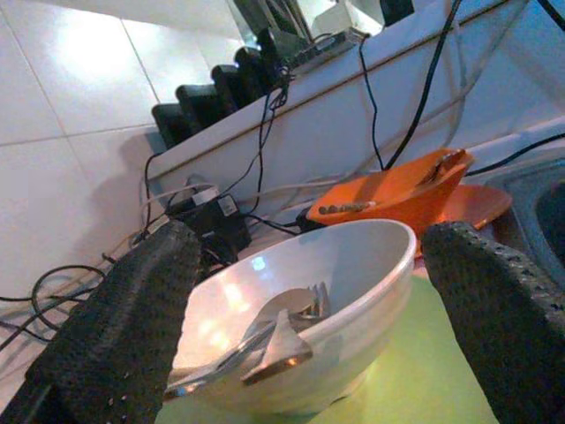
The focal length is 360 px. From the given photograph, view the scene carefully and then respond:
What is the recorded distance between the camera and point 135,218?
2.457 feet

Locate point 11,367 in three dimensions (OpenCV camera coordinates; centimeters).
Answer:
(-39.5, 22.6, 51.5)

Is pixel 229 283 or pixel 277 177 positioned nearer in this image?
pixel 229 283

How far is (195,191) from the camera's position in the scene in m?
0.74

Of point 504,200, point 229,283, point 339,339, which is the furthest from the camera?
point 504,200

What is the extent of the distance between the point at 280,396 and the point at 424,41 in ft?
1.56

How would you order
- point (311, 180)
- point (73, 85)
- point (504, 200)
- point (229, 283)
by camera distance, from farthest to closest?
point (73, 85)
point (311, 180)
point (504, 200)
point (229, 283)

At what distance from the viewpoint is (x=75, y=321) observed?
64 millimetres

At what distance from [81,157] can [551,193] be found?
75.1 cm

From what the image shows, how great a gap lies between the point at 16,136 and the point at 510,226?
73.8 cm

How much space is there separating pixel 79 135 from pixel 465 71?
687 mm

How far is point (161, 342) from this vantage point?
7.6 centimetres

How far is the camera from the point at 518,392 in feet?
0.21

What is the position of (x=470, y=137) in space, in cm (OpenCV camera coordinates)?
(26.2, -10.4, 49.3)

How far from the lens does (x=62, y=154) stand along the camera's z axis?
66.3cm

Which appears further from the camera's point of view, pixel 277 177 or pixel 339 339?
pixel 277 177

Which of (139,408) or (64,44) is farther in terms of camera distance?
(64,44)

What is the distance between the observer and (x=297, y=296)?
0.26 m

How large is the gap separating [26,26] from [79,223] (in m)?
0.39

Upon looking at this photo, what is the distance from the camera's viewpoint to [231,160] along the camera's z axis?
68.6cm

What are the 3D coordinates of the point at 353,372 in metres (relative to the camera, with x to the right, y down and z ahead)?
(0.031, 0.072, 0.159)

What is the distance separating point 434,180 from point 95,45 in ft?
2.63

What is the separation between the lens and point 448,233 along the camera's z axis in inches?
3.51
